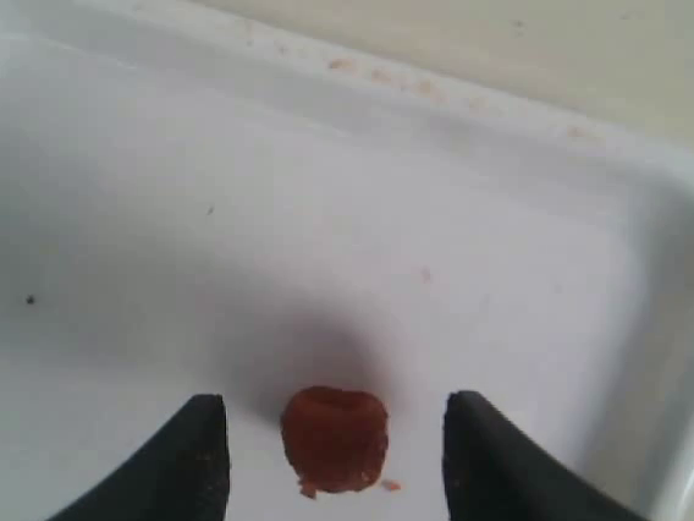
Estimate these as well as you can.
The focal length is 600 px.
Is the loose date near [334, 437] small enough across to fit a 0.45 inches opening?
No
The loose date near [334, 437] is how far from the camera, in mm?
126 millimetres
